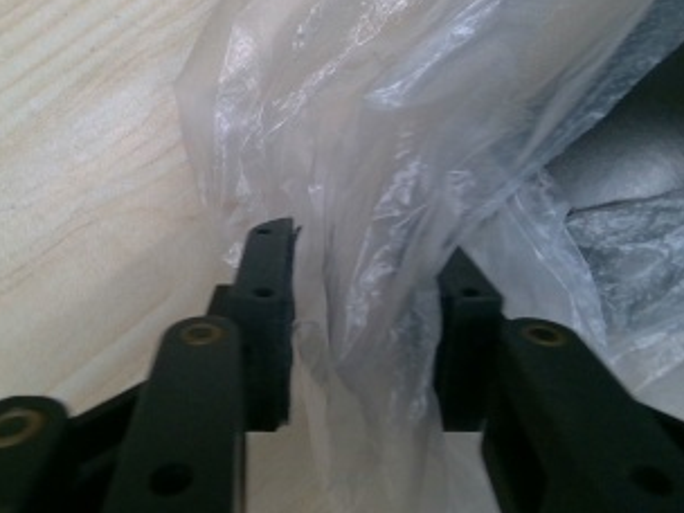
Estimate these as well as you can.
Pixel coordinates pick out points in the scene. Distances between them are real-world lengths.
A straight line from pixel 509,228 to pixel 113,374 would be 0.111 m long.
In the real scene, pixel 426,59 and pixel 95,338 are separated by 0.114 m, point to point.
The distance from the camera to pixel 113,374 comes out to 0.126 m.
The distance from the camera to pixel 487,331 is 0.082 m.
The distance from the camera to pixel 43,248 is 0.124 m.
The real-world distance between pixel 43,84 and pixel 43,248 is approximately 0.044 m.
Pixel 43,84 is at a depth of 0.126 m.
The range from the camera to pixel 426,59 is 0.128 m.
